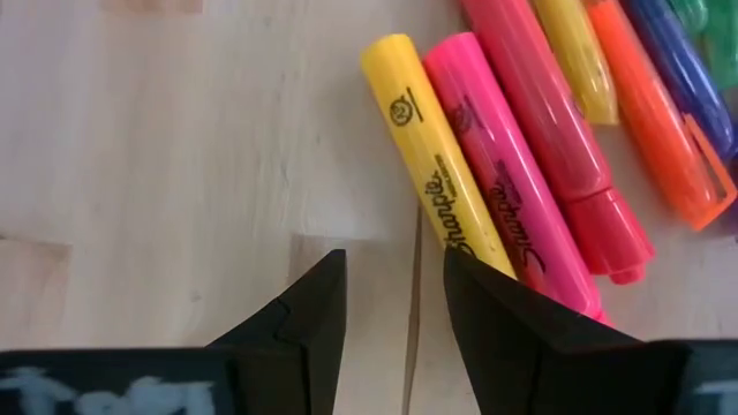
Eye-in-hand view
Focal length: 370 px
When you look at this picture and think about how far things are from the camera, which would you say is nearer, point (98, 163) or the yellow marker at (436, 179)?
The yellow marker at (436, 179) is nearer.
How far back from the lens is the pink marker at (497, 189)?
Somewhere near 113 millimeters.
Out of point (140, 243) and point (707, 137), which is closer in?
Pretty sure it's point (707, 137).
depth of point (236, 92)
Depth: 138 millimeters.
